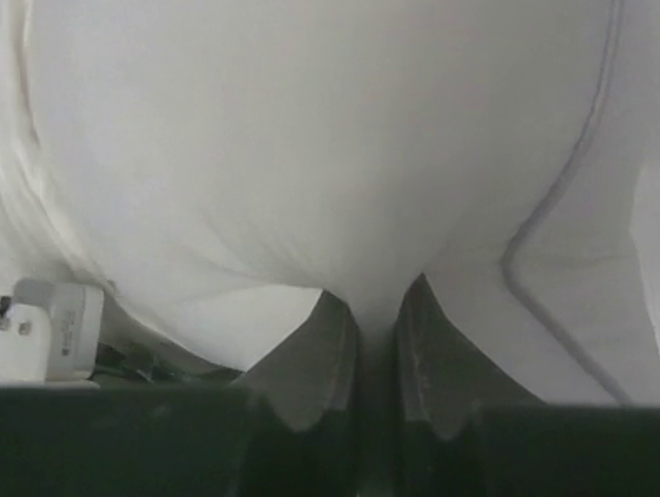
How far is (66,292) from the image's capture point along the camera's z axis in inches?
11.59

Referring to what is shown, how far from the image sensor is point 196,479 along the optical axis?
0.034 m

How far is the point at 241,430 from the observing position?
0.126 feet

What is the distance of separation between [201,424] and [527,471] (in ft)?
0.055

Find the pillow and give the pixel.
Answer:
[350,40]

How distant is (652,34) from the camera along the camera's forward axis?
0.352m

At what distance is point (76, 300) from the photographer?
0.297m

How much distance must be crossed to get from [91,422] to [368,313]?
8.2cm

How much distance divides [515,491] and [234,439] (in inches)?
0.60

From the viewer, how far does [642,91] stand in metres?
0.360

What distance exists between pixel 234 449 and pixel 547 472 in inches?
0.65

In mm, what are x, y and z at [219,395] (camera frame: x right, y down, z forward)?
(-6, 8, 36)

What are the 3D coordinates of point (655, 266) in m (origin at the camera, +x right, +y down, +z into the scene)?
(0.194, 0.011, 0.376)

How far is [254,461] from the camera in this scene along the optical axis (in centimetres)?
4.1

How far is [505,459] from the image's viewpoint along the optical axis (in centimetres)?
3.3
